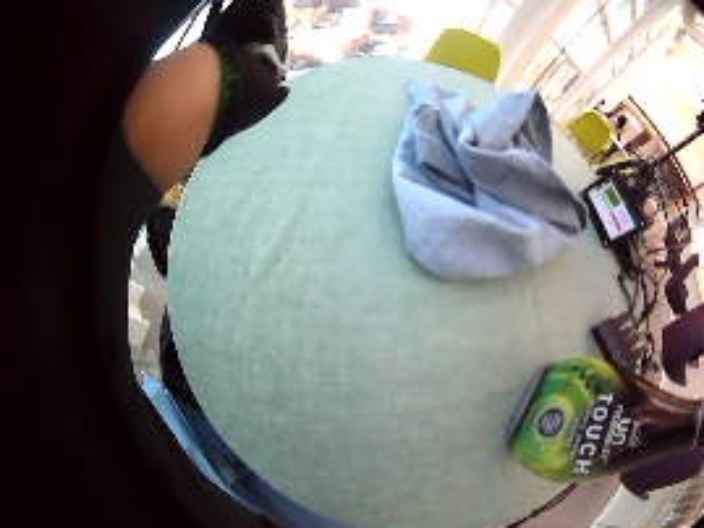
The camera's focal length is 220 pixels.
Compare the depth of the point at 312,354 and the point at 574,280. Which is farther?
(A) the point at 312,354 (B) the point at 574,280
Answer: (B) the point at 574,280
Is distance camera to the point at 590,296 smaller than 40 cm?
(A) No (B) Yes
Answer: (B) Yes
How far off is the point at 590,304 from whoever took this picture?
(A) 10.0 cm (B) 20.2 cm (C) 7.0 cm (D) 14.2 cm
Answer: (D) 14.2 cm
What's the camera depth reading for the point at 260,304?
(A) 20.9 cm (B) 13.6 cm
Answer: (B) 13.6 cm
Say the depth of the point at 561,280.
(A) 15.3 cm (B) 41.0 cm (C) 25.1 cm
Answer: (A) 15.3 cm
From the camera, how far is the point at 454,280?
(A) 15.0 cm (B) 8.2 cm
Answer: (A) 15.0 cm
